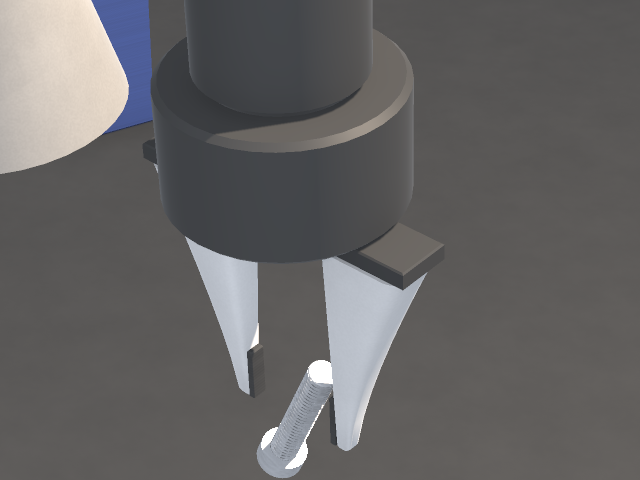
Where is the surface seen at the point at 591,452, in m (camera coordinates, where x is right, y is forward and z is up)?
(0.251, 1.706, -0.196)

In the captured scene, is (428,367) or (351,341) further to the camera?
(428,367)

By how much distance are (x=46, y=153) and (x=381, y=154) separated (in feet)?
0.41

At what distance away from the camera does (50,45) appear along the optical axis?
56.2cm

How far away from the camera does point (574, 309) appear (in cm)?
189.9

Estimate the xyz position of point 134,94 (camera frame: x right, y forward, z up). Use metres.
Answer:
(-0.220, 2.188, 0.172)

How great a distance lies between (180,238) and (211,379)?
0.26 meters

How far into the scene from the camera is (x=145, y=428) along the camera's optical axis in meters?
1.73

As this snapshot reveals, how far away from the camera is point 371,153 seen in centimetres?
49.3

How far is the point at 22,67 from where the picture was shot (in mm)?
558

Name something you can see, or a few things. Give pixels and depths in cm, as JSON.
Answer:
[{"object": "bolt", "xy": [296, 424], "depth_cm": 58.1}]

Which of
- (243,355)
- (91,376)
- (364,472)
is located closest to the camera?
(243,355)

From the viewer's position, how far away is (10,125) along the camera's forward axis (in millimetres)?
562

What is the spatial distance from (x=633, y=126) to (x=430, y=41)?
322 mm

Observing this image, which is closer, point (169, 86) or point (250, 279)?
point (169, 86)

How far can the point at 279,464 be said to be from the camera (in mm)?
596

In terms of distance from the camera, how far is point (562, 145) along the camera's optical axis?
2181 millimetres

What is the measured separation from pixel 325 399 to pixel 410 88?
0.12 m
